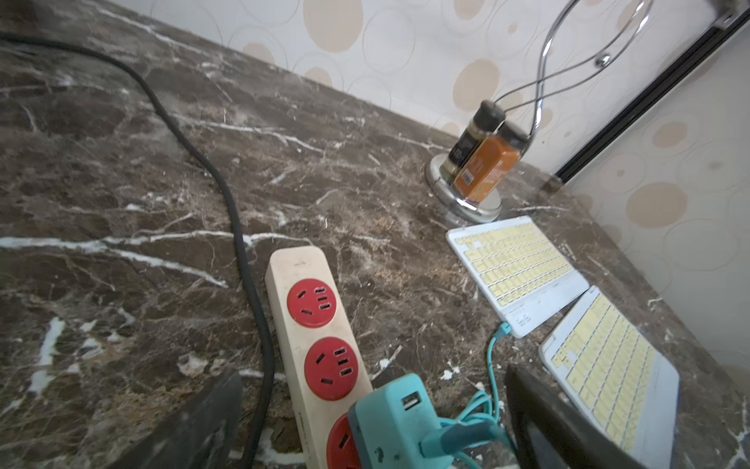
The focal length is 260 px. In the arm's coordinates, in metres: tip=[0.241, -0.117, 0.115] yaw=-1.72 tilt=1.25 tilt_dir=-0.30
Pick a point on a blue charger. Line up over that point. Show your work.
Blue charger: pixel (394, 422)
Going straight down, the gripper lands at: (312, 424)
Offset right in the image: about 0.027 m
Offset up in the image: about -0.004 m
Image right, in the arm's axes = (cos(yaw), sin(yaw)) = (cos(-1.72), sin(-1.72)) = (-0.149, -0.989)
Image up, in the arm's axes = (-sin(yaw), cos(yaw)) = (0.989, -0.149)
Move = offset right * image right + offset up * image up = 0.027 * (-0.149, -0.989) + (-0.004) * (0.989, -0.149) = (-0.008, -0.026) m
Target = tip + move = (0.241, -0.117) + (-0.008, -0.026) = (0.233, -0.143) m
Distance to move = sqrt((-0.008)^2 + (-0.026)^2) = 0.027 m
Lined up already (within 0.02 m)? 0.027 >= 0.02, so no
